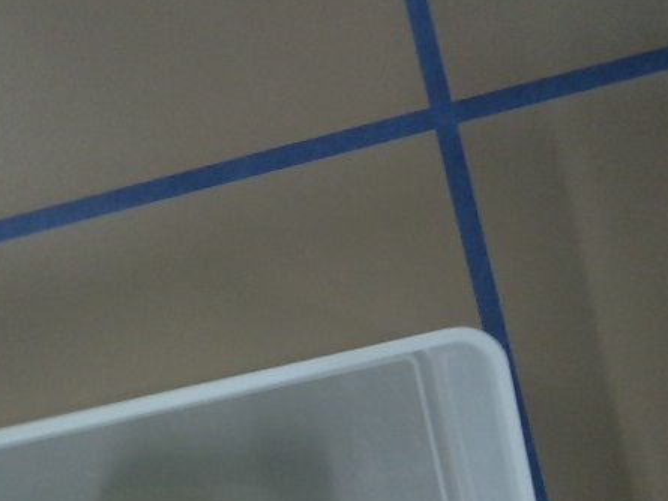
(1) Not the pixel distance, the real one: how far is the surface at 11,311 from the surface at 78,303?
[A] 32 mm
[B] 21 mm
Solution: [A]
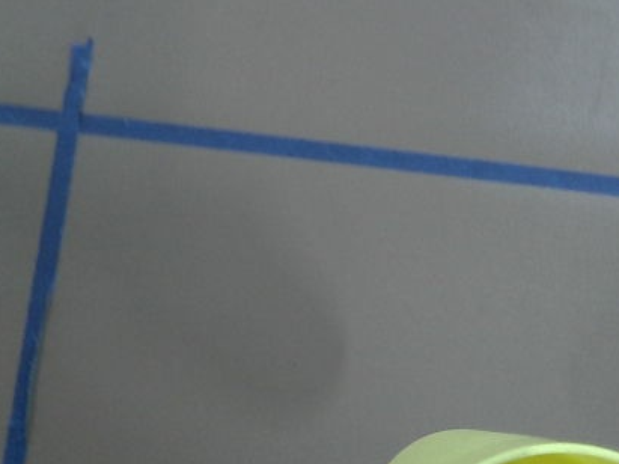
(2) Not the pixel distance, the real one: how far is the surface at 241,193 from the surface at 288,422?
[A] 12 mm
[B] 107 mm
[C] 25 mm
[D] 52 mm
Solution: [B]
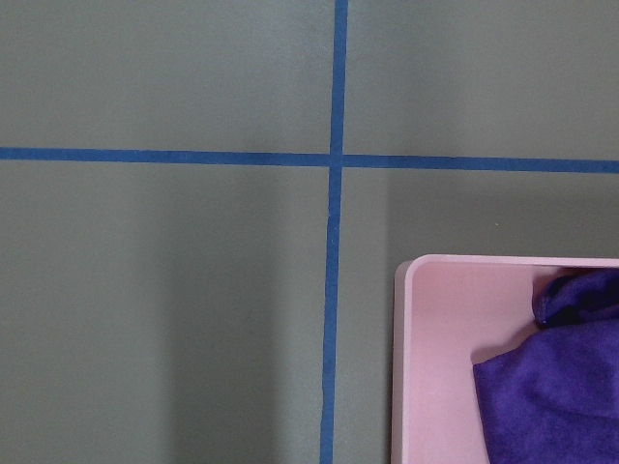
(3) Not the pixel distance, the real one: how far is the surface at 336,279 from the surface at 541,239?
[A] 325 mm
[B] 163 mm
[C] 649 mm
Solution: [B]
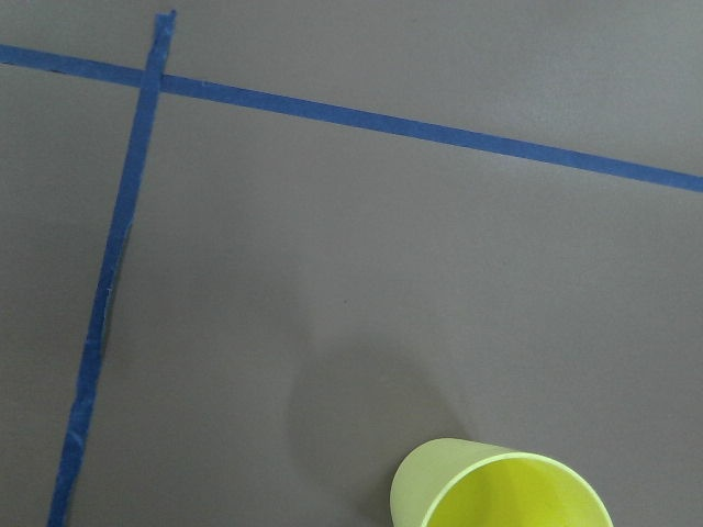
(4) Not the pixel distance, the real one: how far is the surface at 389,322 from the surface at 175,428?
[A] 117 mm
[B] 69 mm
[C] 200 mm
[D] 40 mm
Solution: [A]
